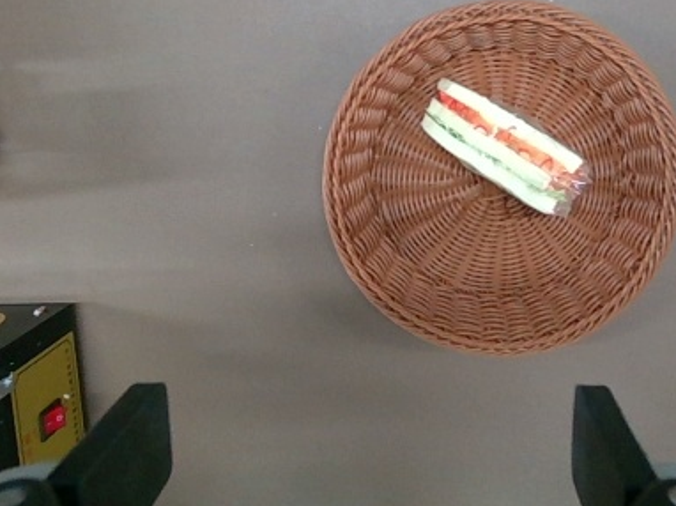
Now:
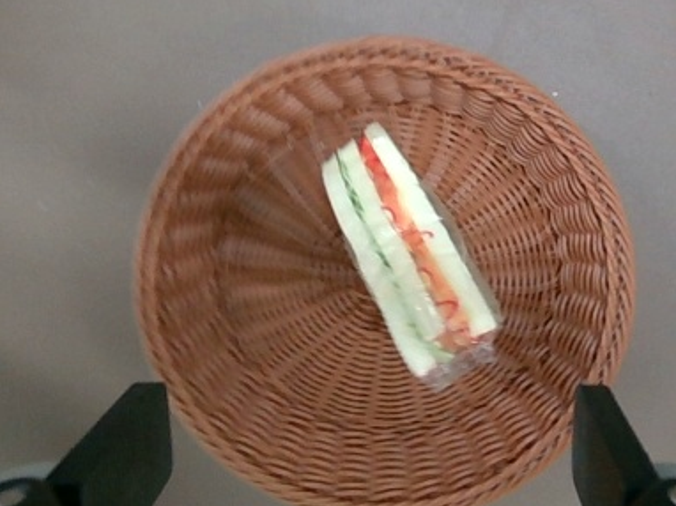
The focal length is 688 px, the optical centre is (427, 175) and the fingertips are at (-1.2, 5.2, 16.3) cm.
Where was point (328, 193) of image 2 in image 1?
[434, 139]
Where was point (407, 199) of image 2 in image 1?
[488, 114]
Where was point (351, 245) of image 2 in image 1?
[466, 161]
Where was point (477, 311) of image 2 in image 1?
[567, 157]
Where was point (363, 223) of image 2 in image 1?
[467, 144]
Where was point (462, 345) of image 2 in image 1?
[568, 183]
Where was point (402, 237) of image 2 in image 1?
[497, 139]
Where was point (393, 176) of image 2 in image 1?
[471, 105]
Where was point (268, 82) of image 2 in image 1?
[362, 86]
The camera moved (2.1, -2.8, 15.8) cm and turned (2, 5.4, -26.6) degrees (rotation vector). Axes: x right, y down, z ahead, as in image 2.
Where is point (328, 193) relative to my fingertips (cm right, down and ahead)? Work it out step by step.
Match in image 1: (434, 139)
Lens distortion: small
Corrected for the turn = (434, 139) rotated by (-2, -5.4, 26.6) degrees = (381, 154)
Disparity in x = 381 - 328 = 53 px
Pixels from centre = 381 - 427 = -46 px
Depth = (focal length * move right - pixels from centre * move ahead) / disparity = (688 * 2.1 - (-46) * 15.8) / 53 = (1444.8 - (-726.8)) / 53 = 2171.6 / 53 = 41.0 cm
Right of the camera = (x - centre x) * depth / focal length = (328 - 427) * 41.0 / 688 = -5.9 cm
Down from the camera = (y - centre y) * depth / focal length = (193 - 175) * 41.0 / 688 = 1.1 cm
Offset = (right, down, depth) - fingertips = (-5.9, 1.1, 41.0) - (-1.2, 5.2, 16.3) = (-4.7, -4.1, 24.7) cm
Between the fingers? no
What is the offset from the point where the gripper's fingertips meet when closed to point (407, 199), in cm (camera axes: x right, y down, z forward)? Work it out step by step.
Match in image 1: (488, 114)
Lens distortion: small
Corrected for the turn = (488, 114) rotated by (-2, -5.4, 26.6) degrees = (440, 156)
Disparity in y = 156 - 199 = -43 px
Pixels from centre = 156 - 175 = -19 px
Depth = (focal length * move down - pixels from centre * move ahead) / disparity = (688 * (-2.8) - (-19) * 15.8) / (-43) = (-1926.4 - (-300.2)) / (-43) = -1626.2 / (-43) = 37.8 cm
Right of the camera = (x - centre x) * depth / focal length = (407 - 427) * 37.8 / 688 = -1.1 cm
Down from the camera = (y - centre y) * depth / focal length = (199 - 175) * 37.8 / 688 = 1.3 cm
Offset = (right, down, depth) - fingertips = (-1.1, 1.3, 37.8) - (-1.2, 5.2, 16.3) = (0.1, -3.9, 21.5) cm
Between the fingers? no
